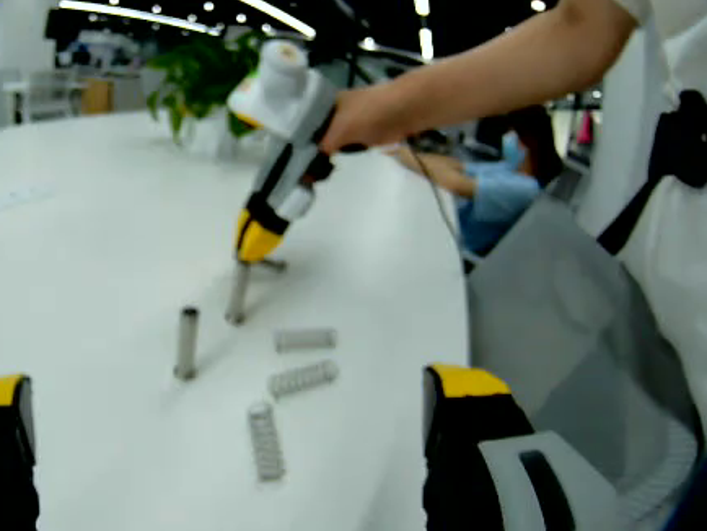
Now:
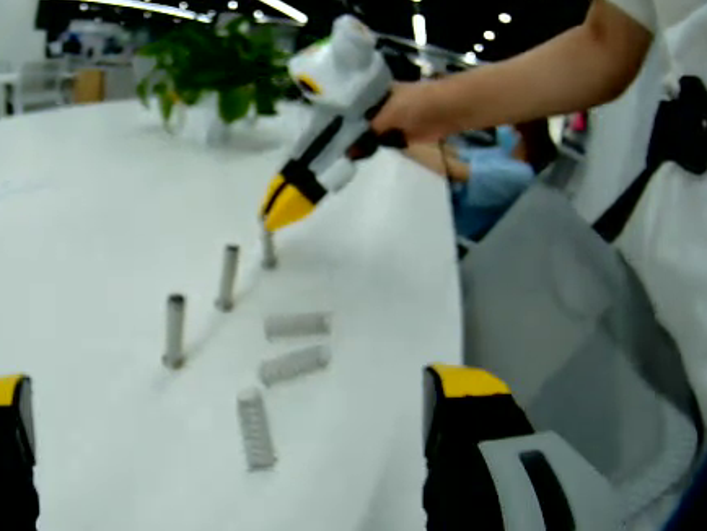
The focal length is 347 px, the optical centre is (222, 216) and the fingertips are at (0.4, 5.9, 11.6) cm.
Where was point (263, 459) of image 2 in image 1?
[272, 470]
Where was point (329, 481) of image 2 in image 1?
[336, 491]
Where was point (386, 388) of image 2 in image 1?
[389, 398]
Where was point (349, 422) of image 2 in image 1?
[355, 434]
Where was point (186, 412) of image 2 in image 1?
[195, 425]
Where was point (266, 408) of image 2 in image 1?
[275, 420]
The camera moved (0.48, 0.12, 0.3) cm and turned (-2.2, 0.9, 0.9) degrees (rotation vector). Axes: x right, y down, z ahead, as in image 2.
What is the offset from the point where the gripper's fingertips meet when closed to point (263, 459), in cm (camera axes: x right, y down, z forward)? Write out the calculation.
In image 1: (272, 470)
Lens distortion: too large to triangulate
Estimated depth ≈ 16.2 cm
Right of the camera ≈ 2.3 cm
Down from the camera ≈ 13.9 cm
From the fingertips = (right, down, depth) - fingertips = (2.3, 13.9, 16.2) - (0.4, 5.9, 11.6) = (1.9, 8.0, 4.6) cm
Would closing now pinch that exact spot? no
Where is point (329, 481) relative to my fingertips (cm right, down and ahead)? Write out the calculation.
In image 1: (336, 491)
Lens distortion: too large to triangulate
Estimated depth ≈ 14.8 cm
Right of the camera ≈ 6.1 cm
Down from the camera ≈ 15.1 cm
From the fingertips = (right, down, depth) - fingertips = (6.1, 15.1, 14.8) - (0.4, 5.9, 11.6) = (5.7, 9.2, 3.2) cm
Would closing now pinch that exact spot? no
